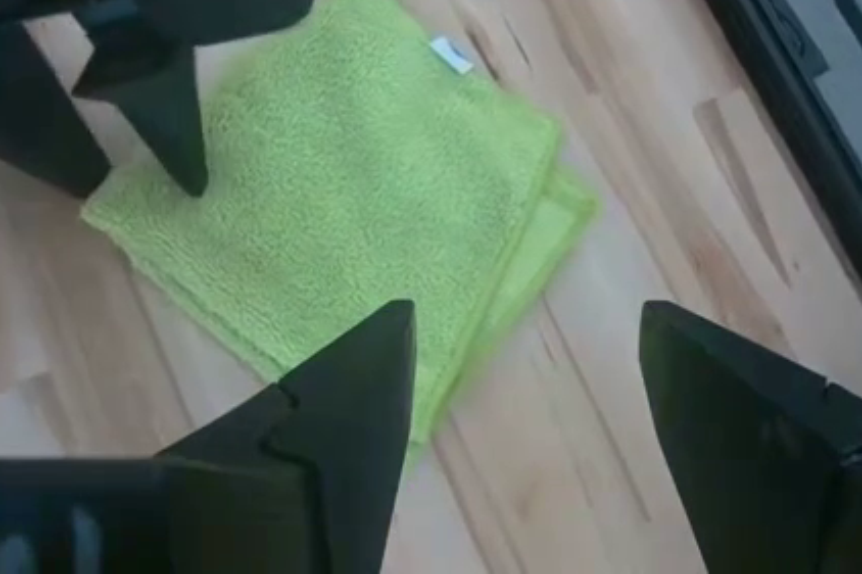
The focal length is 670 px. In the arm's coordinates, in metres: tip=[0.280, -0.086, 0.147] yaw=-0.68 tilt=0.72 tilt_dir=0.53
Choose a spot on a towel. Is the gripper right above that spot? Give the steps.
Towel: pixel (346, 174)
Going straight down, the gripper lands at: (366, 378)
Gap right in the image: about -0.012 m
Gap up in the image: about 0.084 m
Image right, in the arm's axes = (cos(yaw), sin(yaw)) = (cos(-0.68), sin(-0.68)) = (0.778, -0.629)
Image up, in the arm's axes = (-sin(yaw), cos(yaw)) = (0.629, 0.778)
Move = gap right * image right + gap up * image up = -0.012 * (0.778, -0.629) + 0.084 * (0.629, 0.778) = (0.043, 0.073) m
Goal = tip + move = (0.280, -0.086) + (0.043, 0.073) = (0.323, -0.013) m
Distance to move = sqrt(0.043^2 + 0.073^2) = 0.085 m
Lined up (within 0.02 m)? 0.085 >= 0.02, so no
